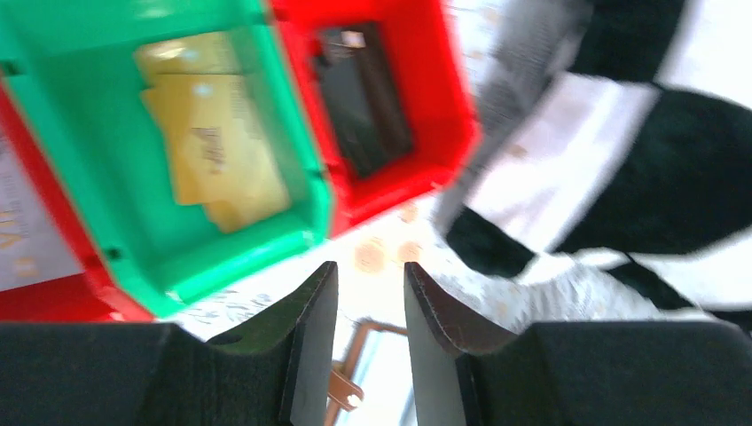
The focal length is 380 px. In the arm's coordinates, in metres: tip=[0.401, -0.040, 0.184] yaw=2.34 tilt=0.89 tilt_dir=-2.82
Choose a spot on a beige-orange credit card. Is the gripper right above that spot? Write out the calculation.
Beige-orange credit card: pixel (199, 53)
Where the gripper would land: (286, 229)
Error right in the picture ≈ -0.049 m
Error up in the picture ≈ 0.119 m
Picture right, in the arm's axes = (cos(yaw), sin(yaw)) = (cos(2.34), sin(2.34)) = (-0.696, 0.718)
Picture up, in the arm's axes = (-sin(yaw), cos(yaw)) = (-0.718, -0.696)
Move = error right × picture right + error up × picture up = -0.049 × (-0.696, 0.718) + 0.119 × (-0.718, -0.696) = (-0.051, -0.118) m
Goal = tip + move = (0.401, -0.040) + (-0.051, -0.118) = (0.350, -0.158) m
Length of the move = √((-0.051)² + (-0.118)²) = 0.129 m
Lined up (within 0.02 m)? 0.129 ≥ 0.02, so no
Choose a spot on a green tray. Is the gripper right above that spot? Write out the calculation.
Green tray: pixel (71, 40)
Where the gripper would land: (286, 229)
Error right in the picture ≈ -0.116 m
Error up in the picture ≈ 0.112 m
Picture right, in the arm's axes = (cos(yaw), sin(yaw)) = (cos(2.34), sin(2.34)) = (-0.696, 0.718)
Picture up, in the arm's axes = (-sin(yaw), cos(yaw)) = (-0.718, -0.696)
Move = error right × picture right + error up × picture up = -0.116 × (-0.696, 0.718) + 0.112 × (-0.718, -0.696) = (0.000, -0.161) m
Goal = tip + move = (0.401, -0.040) + (0.000, -0.161) = (0.401, -0.201) m
Length of the move = √(0.000² + (-0.161)²) = 0.161 m
Lined up (within 0.02 m)? 0.161 ≥ 0.02, so no
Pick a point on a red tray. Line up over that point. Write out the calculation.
Red tray: pixel (419, 40)
Where the gripper would land: (286, 229)
Error right in the picture ≈ 0.096 m
Error up in the picture ≈ 0.137 m
Picture right, in the arm's axes = (cos(yaw), sin(yaw)) = (cos(2.34), sin(2.34)) = (-0.696, 0.718)
Picture up, in the arm's axes = (-sin(yaw), cos(yaw)) = (-0.718, -0.696)
Move = error right × picture right + error up × picture up = 0.096 × (-0.696, 0.718) + 0.137 × (-0.718, -0.696) = (-0.165, -0.026) m
Goal = tip + move = (0.401, -0.040) + (-0.165, -0.026) = (0.236, -0.066) m
Length of the move = √((-0.165)² + (-0.026)²) = 0.167 m
Lined up before moving (within 0.02 m)? 0.167 ≥ 0.02, so no
